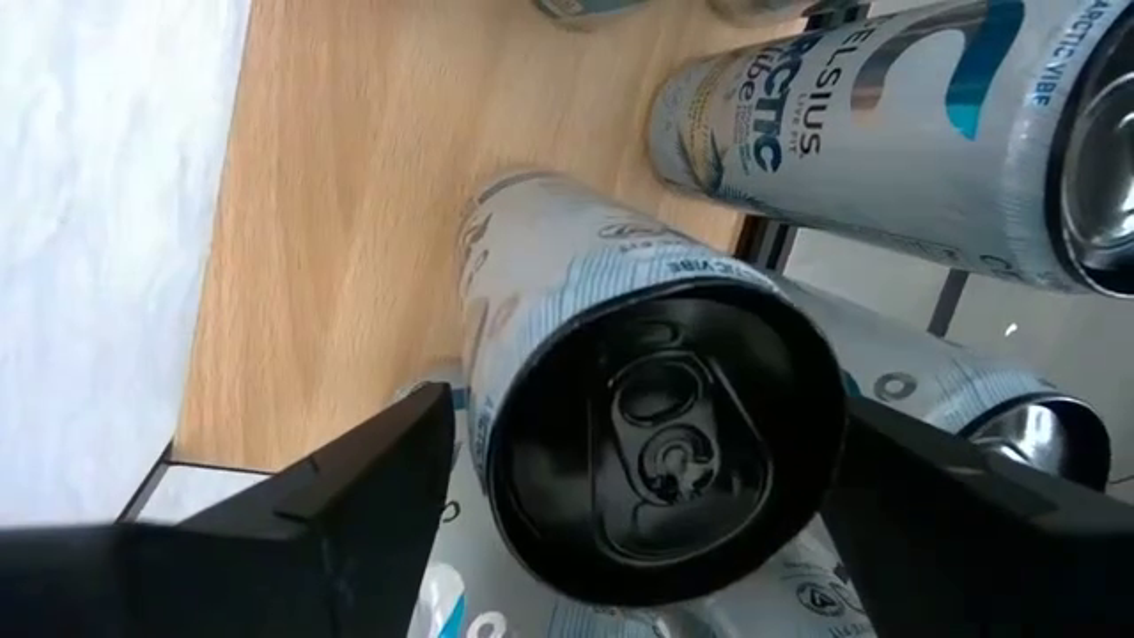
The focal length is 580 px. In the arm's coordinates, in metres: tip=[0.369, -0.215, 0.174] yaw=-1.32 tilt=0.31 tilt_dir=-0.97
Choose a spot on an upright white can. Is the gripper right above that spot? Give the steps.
Upright white can: pixel (658, 426)
Where the gripper would land: (618, 415)
Error right in the picture ≈ -0.002 m
Error up in the picture ≈ 0.007 m
Picture right, in the arm's axes = (cos(yaw), sin(yaw)) = (cos(-1.32), sin(-1.32)) = (0.248, -0.969)
Picture up, in the arm's axes = (-sin(yaw), cos(yaw)) = (0.969, 0.248)
Move = error right × picture right + error up × picture up = -0.002 × (0.248, -0.969) + 0.007 × (0.969, 0.248) = (0.006, 0.004) m
New position = tip + move = (0.369, -0.215) + (0.006, 0.004) = (0.375, -0.211) m
Length of the move = √(0.006² + 0.004²) = 0.007 m
Lined up (within 0.02 m)? 0.007 < 0.02, so yes
